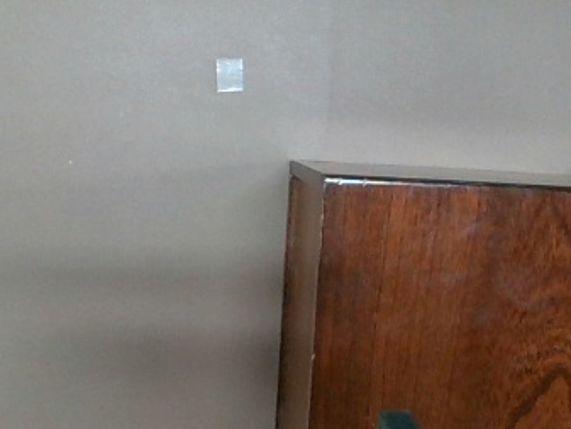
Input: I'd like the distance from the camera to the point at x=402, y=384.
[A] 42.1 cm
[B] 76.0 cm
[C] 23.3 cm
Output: [A] 42.1 cm
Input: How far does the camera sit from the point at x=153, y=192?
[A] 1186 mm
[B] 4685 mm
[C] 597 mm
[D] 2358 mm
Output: [C] 597 mm
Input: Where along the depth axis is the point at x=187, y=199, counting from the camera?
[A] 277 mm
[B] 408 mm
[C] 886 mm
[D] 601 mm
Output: [D] 601 mm
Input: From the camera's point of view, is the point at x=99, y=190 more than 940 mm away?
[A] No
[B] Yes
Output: [A] No
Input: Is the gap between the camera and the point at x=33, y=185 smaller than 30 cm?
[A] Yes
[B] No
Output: [B] No
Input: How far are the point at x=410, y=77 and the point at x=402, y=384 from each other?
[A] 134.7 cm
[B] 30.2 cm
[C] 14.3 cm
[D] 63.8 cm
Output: [B] 30.2 cm
